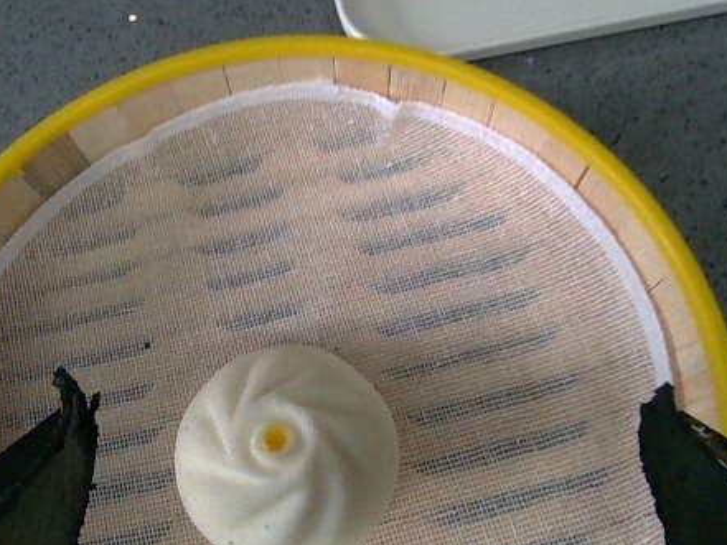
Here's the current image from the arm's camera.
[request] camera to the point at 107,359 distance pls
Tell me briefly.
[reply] Roughly 195 mm.
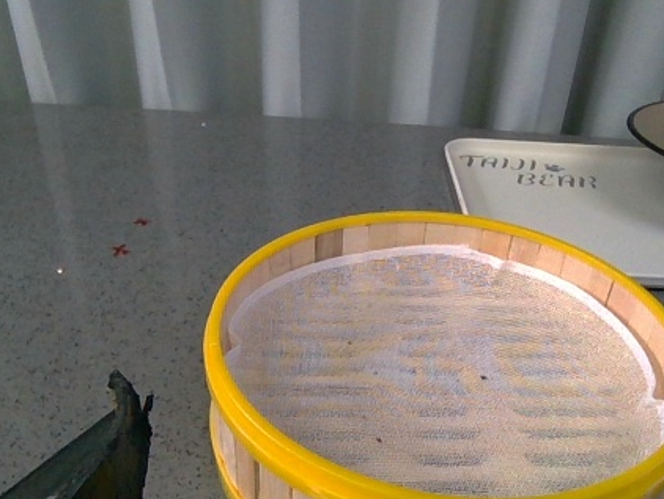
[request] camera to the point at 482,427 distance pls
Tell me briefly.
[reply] Roughly 281 mm.
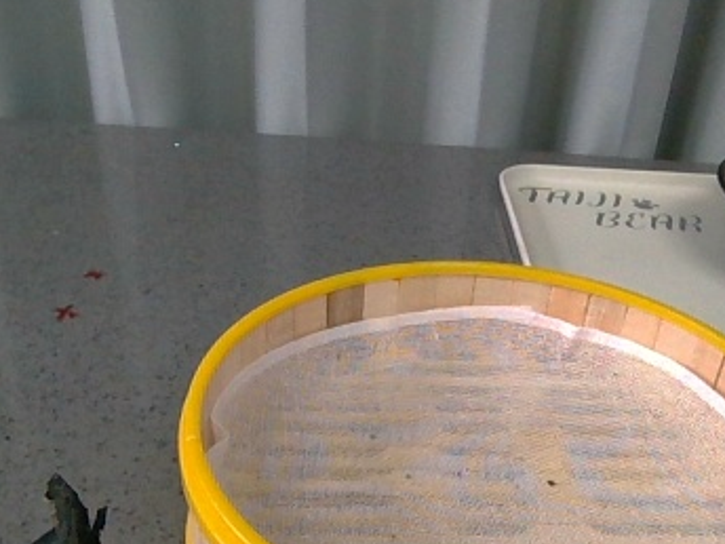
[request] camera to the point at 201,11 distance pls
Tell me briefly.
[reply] Roughly 742 mm.
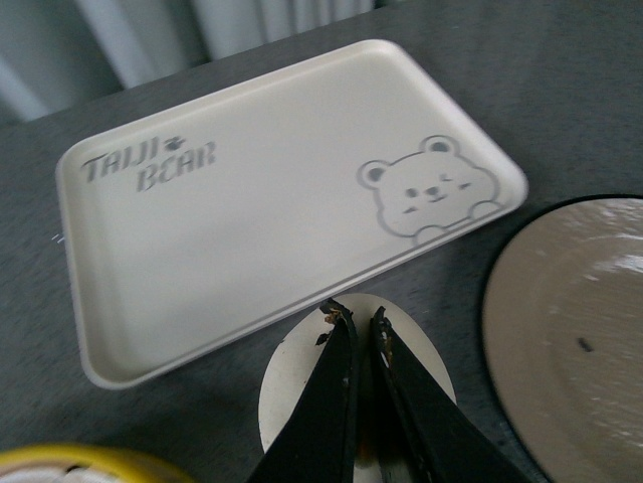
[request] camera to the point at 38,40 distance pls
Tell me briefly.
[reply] Roughly 404 mm.
